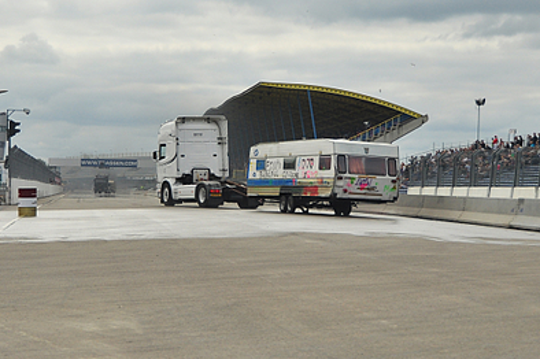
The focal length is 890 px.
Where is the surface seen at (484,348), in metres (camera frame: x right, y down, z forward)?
(1.64, 1.30, 6.97)

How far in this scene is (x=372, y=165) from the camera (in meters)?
31.0

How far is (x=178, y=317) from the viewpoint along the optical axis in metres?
8.39

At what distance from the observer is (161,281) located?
434 inches

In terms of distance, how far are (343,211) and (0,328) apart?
24623 mm

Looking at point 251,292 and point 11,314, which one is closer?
point 11,314

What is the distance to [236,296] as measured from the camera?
384 inches

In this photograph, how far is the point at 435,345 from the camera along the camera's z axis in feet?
23.1

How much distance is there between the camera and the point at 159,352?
266 inches

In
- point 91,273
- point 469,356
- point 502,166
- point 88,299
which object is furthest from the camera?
point 502,166

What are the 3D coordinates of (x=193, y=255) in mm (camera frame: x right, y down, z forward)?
(-1233, 1230, 14428)

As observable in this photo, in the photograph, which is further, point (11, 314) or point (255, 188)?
point (255, 188)

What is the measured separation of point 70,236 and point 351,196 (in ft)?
43.8

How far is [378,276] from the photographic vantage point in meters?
11.6

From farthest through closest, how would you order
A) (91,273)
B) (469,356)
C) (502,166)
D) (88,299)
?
(502,166) → (91,273) → (88,299) → (469,356)

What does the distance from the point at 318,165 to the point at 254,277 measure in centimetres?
1970

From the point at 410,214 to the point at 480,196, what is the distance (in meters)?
3.77

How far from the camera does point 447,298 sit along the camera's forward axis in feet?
31.7

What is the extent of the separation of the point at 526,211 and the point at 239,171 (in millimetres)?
30874

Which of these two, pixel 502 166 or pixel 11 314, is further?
pixel 502 166

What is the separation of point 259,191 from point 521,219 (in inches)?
508

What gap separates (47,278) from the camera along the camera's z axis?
11349mm

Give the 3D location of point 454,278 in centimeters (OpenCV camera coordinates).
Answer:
(232, 125, 1141)
